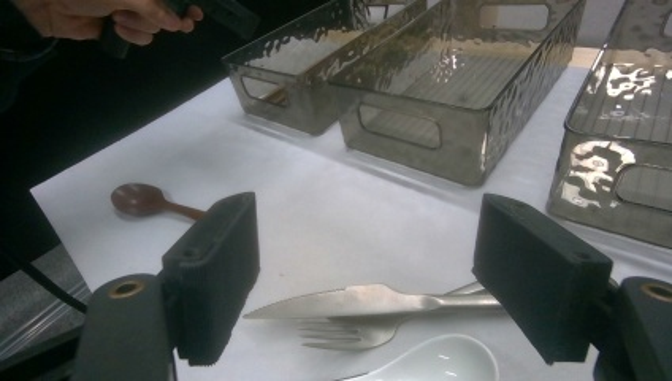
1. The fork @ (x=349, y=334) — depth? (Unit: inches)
Close to 8.6 inches.
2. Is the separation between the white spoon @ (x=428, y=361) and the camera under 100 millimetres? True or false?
False
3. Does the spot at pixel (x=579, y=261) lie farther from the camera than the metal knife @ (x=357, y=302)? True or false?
False
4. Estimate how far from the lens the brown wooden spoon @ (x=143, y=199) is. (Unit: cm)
Depth: 35.0 centimetres.
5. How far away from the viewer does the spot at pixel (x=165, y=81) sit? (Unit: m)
Roughly 1.025 metres.
